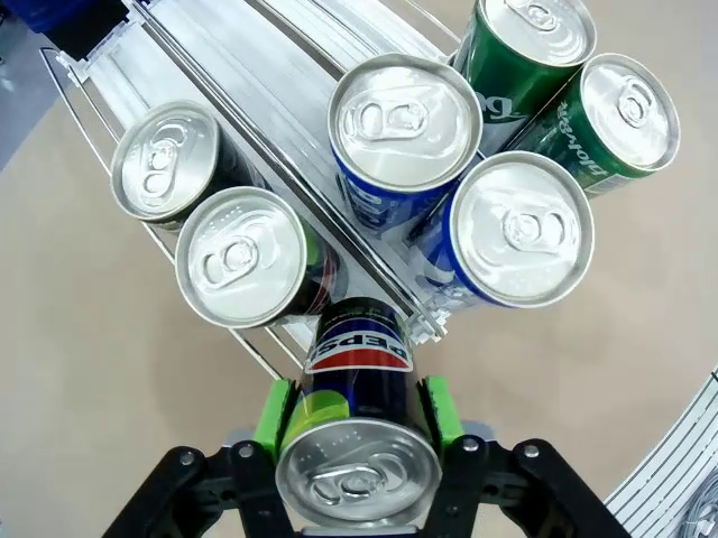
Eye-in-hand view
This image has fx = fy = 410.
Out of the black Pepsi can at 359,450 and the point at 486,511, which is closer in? black Pepsi can at 359,450
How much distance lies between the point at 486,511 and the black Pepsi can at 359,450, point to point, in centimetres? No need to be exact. 23
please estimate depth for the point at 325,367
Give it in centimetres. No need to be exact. 13
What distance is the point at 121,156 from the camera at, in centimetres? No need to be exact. 14
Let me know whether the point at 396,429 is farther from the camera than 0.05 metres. yep
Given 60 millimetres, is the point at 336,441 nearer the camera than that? nope
